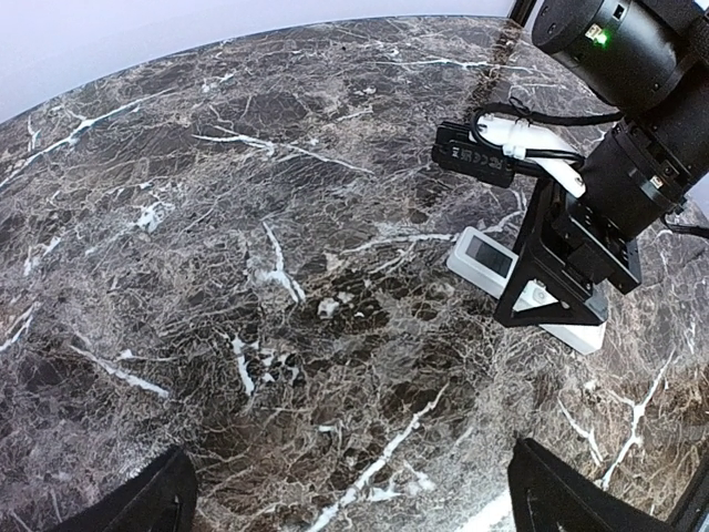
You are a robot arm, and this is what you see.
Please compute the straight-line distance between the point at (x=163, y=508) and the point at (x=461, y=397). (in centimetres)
21.4 cm.

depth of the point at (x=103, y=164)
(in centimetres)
29.3 cm.

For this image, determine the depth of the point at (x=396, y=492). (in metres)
0.208 m.

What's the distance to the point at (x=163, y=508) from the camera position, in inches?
2.9 in.

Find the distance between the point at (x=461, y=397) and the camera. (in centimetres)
24.3 cm.

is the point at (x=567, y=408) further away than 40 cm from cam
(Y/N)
N.

